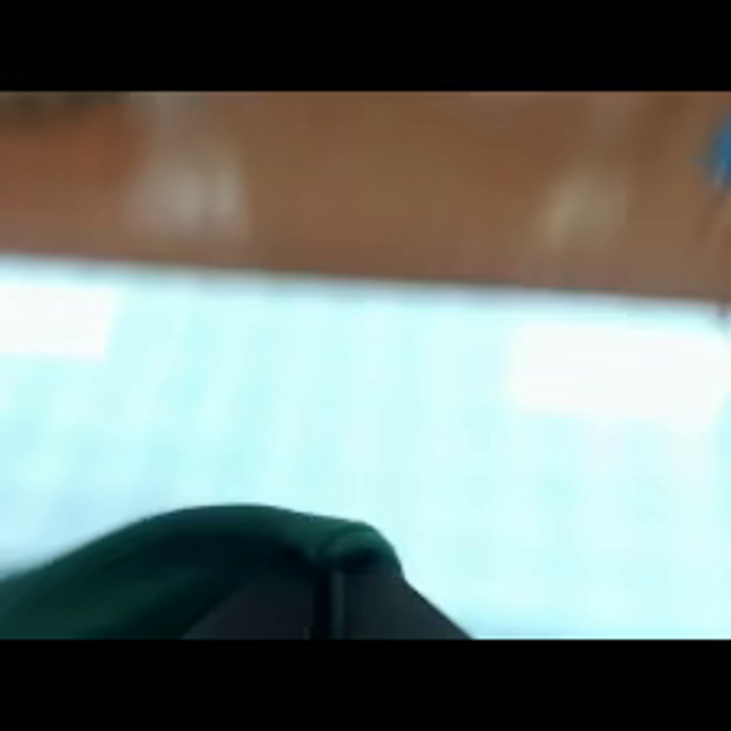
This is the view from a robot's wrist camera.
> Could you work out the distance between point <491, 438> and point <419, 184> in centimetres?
28.2
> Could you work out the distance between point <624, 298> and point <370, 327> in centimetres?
28.4
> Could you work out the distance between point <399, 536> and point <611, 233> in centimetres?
40.0
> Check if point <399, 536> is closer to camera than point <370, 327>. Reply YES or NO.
YES.
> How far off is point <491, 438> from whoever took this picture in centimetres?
75.3
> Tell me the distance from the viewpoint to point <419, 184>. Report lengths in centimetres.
80.0
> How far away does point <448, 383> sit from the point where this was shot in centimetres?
78.9
